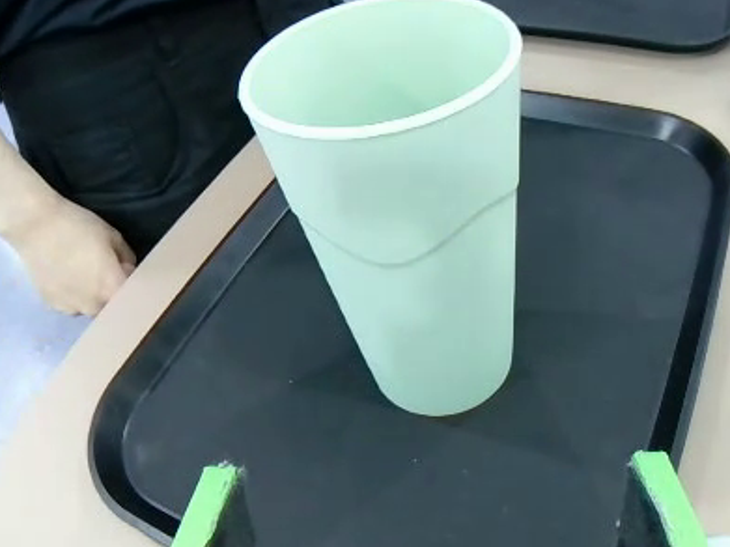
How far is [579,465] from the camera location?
0.261 m

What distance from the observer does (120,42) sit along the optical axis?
0.473 meters

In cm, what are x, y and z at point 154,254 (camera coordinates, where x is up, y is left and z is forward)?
(1.2, 13.4, 41.5)

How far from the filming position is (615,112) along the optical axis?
0.402 meters

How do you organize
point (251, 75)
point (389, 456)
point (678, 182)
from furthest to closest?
point (678, 182)
point (389, 456)
point (251, 75)

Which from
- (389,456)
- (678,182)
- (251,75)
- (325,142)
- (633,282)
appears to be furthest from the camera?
(678,182)

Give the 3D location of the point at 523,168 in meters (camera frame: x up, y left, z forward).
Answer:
(0.063, -0.094, 0.391)

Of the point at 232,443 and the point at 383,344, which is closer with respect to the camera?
the point at 383,344

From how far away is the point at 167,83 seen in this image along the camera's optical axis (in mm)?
500

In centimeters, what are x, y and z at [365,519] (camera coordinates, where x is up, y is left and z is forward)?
(-10.2, 0.1, 26.8)

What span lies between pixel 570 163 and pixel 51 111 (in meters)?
0.387

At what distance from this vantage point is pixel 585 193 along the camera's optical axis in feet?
1.206

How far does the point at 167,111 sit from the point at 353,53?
0.321 m

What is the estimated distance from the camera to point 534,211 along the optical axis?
0.365 metres

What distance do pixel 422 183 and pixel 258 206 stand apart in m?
0.240

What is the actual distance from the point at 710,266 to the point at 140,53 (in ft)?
1.380

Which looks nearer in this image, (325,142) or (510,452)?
(325,142)

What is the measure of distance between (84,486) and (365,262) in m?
0.203

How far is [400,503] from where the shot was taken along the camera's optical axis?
26.9 cm

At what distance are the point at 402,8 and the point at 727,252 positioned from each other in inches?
8.63

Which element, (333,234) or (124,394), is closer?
(333,234)

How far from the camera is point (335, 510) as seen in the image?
0.273 metres

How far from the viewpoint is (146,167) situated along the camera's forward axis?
1.696 ft
